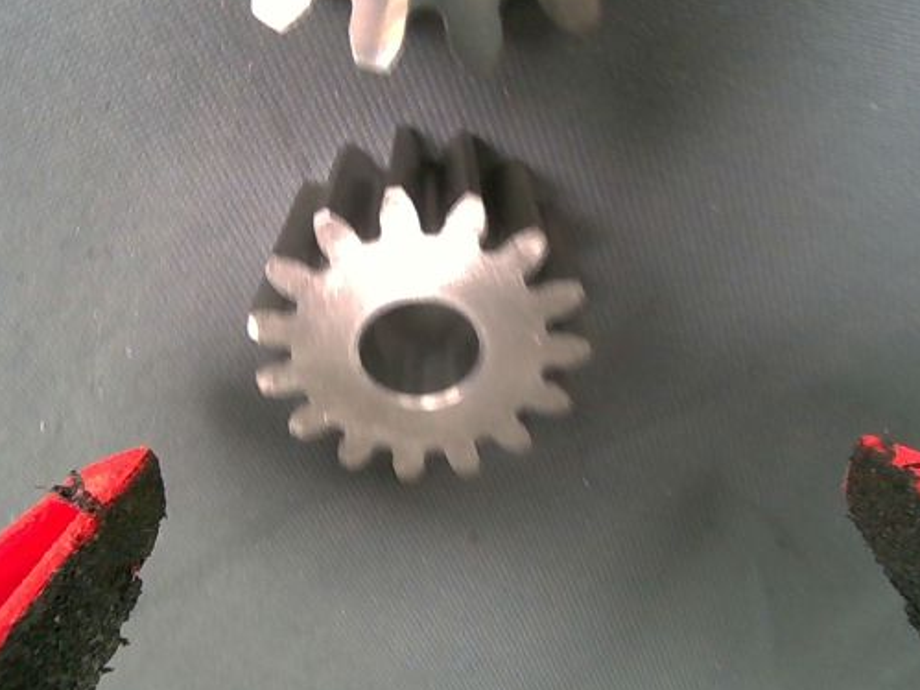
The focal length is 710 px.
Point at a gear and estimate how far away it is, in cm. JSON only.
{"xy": [408, 318], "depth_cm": 9.9}
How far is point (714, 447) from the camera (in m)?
0.128
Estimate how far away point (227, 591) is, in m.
0.145
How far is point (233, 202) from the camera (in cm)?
10.6
